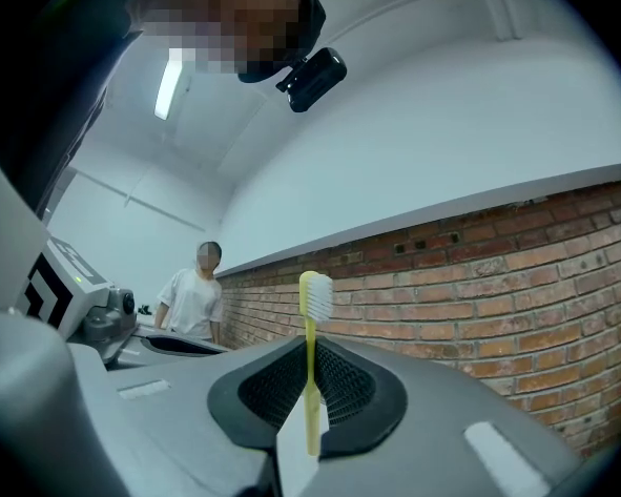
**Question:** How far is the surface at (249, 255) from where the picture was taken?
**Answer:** 107.4 centimetres.

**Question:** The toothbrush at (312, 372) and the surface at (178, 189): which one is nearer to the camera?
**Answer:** The toothbrush at (312, 372).

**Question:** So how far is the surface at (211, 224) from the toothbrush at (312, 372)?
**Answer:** 269.0 centimetres.

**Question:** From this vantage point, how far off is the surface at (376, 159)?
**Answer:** 57.6 centimetres.

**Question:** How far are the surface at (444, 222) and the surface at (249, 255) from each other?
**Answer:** 109.7 centimetres.

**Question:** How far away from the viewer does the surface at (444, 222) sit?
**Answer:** 44.3 centimetres.

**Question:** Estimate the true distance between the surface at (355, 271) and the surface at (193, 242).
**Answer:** 232.0 centimetres.

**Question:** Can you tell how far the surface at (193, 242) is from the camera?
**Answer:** 199.9 centimetres.

